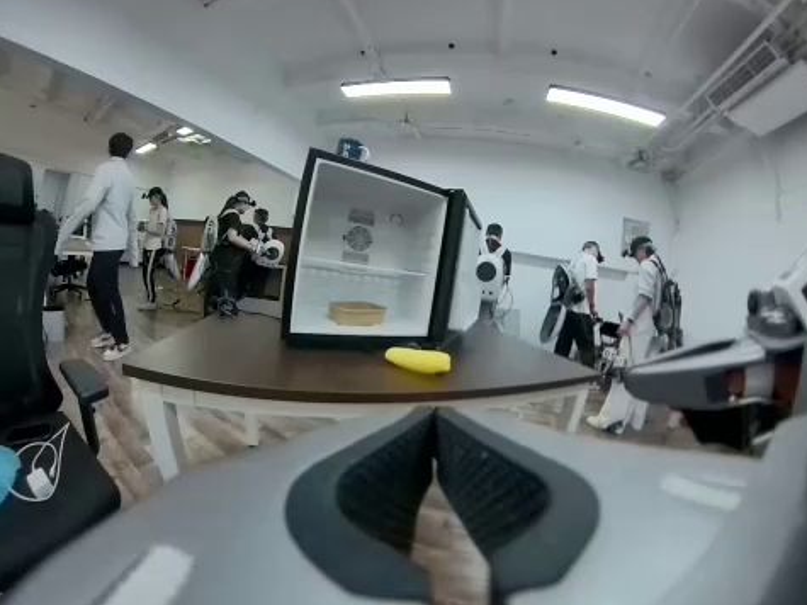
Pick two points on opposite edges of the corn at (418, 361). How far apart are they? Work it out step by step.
Physical size ~ 16.3 cm
Opposite edges: (385, 357), (451, 365)
Size in pixels = sqrt((451 - 385)**2 + (365 - 357)**2) = 66 px
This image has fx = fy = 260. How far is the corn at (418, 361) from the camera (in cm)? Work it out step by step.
Depth = focal length * physical size / size in pixels = 260 * 16.3 / 66 = 64.2 cm
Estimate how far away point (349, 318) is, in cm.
68.5
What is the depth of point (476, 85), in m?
2.819
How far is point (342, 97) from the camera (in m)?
3.248
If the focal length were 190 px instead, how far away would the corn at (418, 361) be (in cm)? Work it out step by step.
Depth = focal length * physical size / size in pixels = 190 * 16.3 / 66 = 46.9 cm
